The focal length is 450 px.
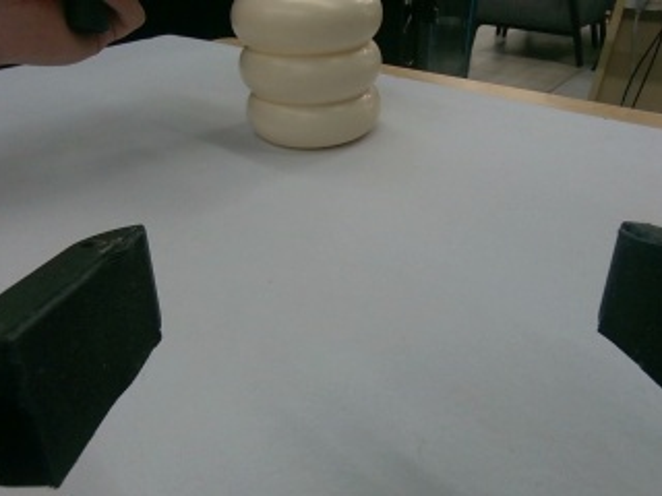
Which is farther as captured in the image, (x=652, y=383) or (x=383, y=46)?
(x=383, y=46)

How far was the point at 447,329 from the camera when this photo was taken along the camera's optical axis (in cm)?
18.2

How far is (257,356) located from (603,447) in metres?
0.12

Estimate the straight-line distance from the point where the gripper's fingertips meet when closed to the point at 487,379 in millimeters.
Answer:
79

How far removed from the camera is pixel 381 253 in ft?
0.74

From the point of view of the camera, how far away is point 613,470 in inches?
5.23

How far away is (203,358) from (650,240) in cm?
15.3

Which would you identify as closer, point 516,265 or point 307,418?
point 307,418

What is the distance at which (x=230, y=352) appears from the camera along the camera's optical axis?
18.0 cm

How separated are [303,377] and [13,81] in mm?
520

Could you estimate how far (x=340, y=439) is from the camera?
147 mm

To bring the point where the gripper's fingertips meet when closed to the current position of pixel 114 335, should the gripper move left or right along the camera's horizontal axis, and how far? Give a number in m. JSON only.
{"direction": "left", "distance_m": 0.049}

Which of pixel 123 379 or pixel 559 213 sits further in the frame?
pixel 559 213

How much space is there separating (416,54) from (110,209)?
5.075 feet

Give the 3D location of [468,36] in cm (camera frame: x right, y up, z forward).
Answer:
(65.6, 100.9, 210.6)

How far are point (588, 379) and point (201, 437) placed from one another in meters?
0.14

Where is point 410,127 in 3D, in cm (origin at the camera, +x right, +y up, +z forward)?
(6.4, 9.7, 35.8)

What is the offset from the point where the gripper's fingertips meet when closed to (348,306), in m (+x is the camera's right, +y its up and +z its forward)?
(-0.005, -0.019, 0.085)

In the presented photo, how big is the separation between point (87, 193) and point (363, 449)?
0.24 meters

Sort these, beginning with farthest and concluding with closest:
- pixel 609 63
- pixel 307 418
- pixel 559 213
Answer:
pixel 609 63 > pixel 559 213 > pixel 307 418

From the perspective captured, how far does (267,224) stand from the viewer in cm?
25.1

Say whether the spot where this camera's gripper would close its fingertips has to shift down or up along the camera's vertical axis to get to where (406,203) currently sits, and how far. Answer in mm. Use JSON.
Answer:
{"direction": "up", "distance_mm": 33}

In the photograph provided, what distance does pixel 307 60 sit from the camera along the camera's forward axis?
29.0 cm

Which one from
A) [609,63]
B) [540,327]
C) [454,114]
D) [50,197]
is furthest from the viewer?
[609,63]

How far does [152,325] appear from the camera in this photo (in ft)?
0.29

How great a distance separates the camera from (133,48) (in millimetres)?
607

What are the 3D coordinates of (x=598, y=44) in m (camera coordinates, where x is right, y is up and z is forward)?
(1.987, 1.512, 3.238)
